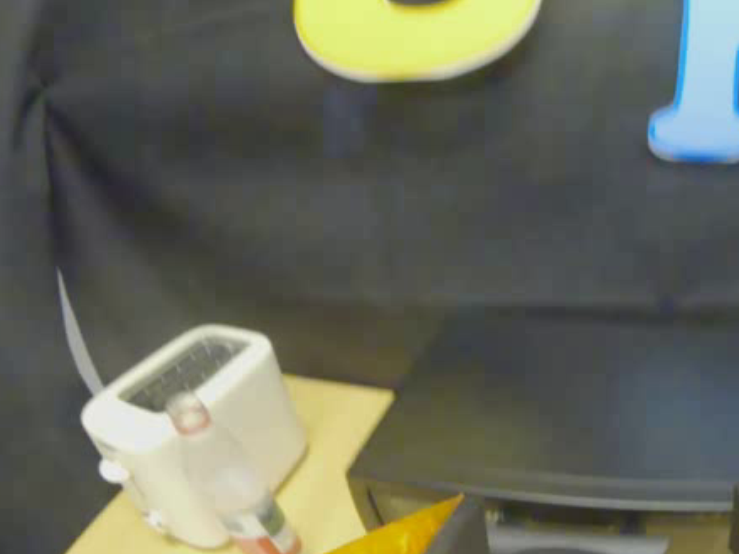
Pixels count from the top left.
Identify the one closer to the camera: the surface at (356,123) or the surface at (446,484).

The surface at (446,484)

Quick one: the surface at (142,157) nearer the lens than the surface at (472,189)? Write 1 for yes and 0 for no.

0

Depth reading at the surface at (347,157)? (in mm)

660 mm

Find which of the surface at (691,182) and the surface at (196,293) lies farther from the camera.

The surface at (196,293)

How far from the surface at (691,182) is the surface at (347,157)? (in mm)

410 mm

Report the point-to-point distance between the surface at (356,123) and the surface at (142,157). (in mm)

412 mm

